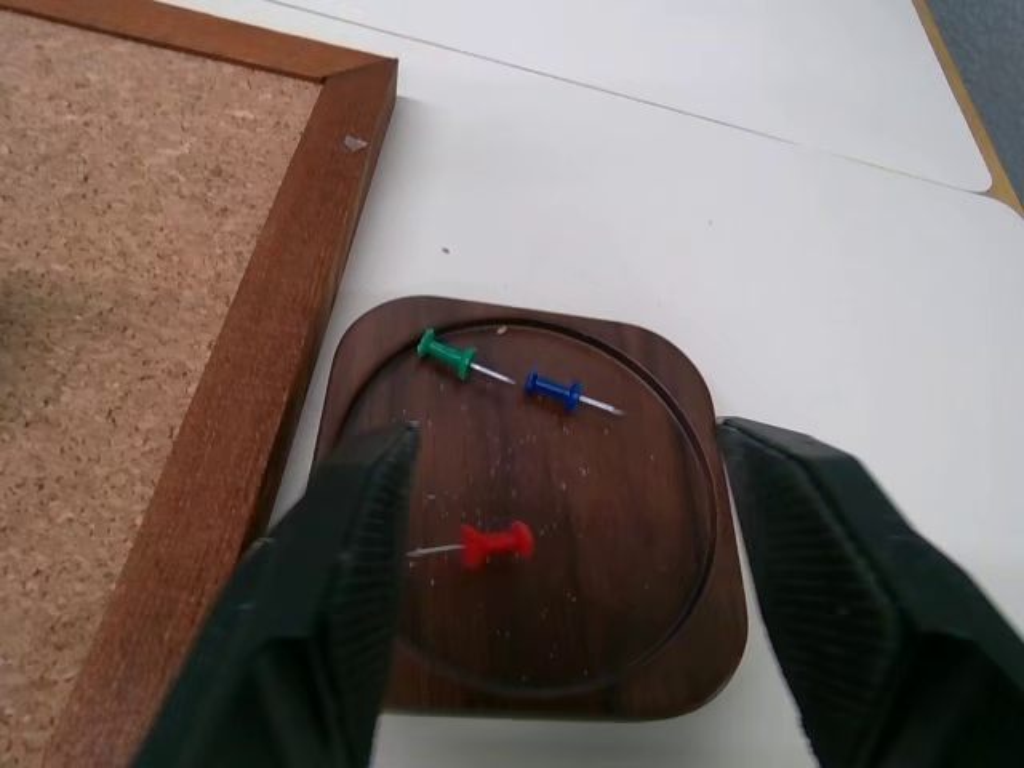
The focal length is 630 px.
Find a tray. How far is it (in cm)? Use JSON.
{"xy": [672, 642], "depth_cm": 12.5}
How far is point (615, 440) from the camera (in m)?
0.150
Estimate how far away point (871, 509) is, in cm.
7.0
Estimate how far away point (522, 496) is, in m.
0.137
